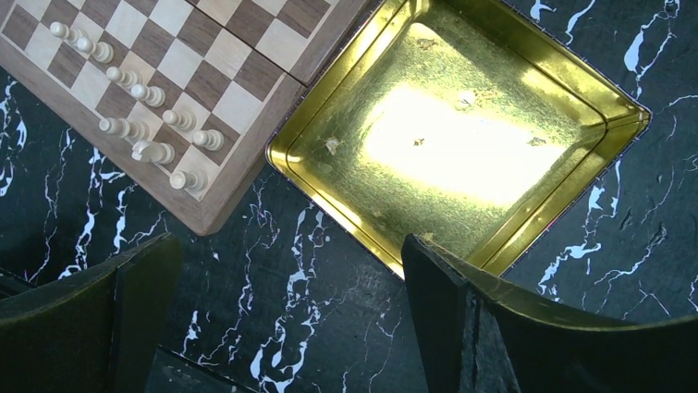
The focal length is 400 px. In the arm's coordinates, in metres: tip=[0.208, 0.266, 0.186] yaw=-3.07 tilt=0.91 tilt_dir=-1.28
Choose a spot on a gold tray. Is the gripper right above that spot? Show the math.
Gold tray: pixel (457, 128)
Going straight down, the gripper lands at: (343, 224)
Gap right in the picture: about 0.076 m
Gap up in the picture: about 0.069 m
Picture right, in the arm's axes = (cos(yaw), sin(yaw)) = (cos(-3.07), sin(-3.07)) = (-0.997, -0.072)
Picture up, in the arm's axes = (-sin(yaw), cos(yaw)) = (0.072, -0.997)
Move = gap right * picture right + gap up * picture up = 0.076 * (-0.997, -0.072) + 0.069 * (0.072, -0.997) = (-0.071, -0.074) m
Target = tip + move = (0.208, 0.266) + (-0.071, -0.074) = (0.137, 0.192) m
Length of the move = sqrt((-0.071)^2 + (-0.074)^2) = 0.103 m
Lined up (within 0.02 m)? 0.103 >= 0.02, so no
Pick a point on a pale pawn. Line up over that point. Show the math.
Pale pawn: pixel (149, 94)
Going straight down, the gripper lands at: (343, 224)
Gap right in the picture: about -0.149 m
Gap up in the picture: about 0.097 m
Picture right, in the arm's axes = (cos(yaw), sin(yaw)) = (cos(-3.07), sin(-3.07)) = (-0.997, -0.072)
Picture up, in the arm's axes = (-sin(yaw), cos(yaw)) = (0.072, -0.997)
Move = gap right * picture right + gap up * picture up = -0.149 * (-0.997, -0.072) + 0.097 * (0.072, -0.997) = (0.156, -0.086) m
Target = tip + move = (0.208, 0.266) + (0.156, -0.086) = (0.364, 0.180) m
Length of the move = sqrt(0.156^2 + (-0.086)^2) = 0.178 m
Lined up to begin with (within 0.02 m)? 0.178 >= 0.02, so no
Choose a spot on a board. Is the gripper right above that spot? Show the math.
Board: pixel (220, 80)
Going straight down, the gripper lands at: (343, 224)
Gap right in the picture: about -0.099 m
Gap up in the picture: about 0.108 m
Picture right, in the arm's axes = (cos(yaw), sin(yaw)) = (cos(-3.07), sin(-3.07)) = (-0.997, -0.072)
Picture up, in the arm's axes = (-sin(yaw), cos(yaw)) = (0.072, -0.997)
Move = gap right * picture right + gap up * picture up = -0.099 * (-0.997, -0.072) + 0.108 * (0.072, -0.997) = (0.106, -0.101) m
Target = tip + move = (0.208, 0.266) + (0.106, -0.101) = (0.314, 0.165) m
Length of the move = sqrt(0.106^2 + (-0.101)^2) = 0.146 m
Lined up (within 0.02 m)? 0.146 >= 0.02, so no
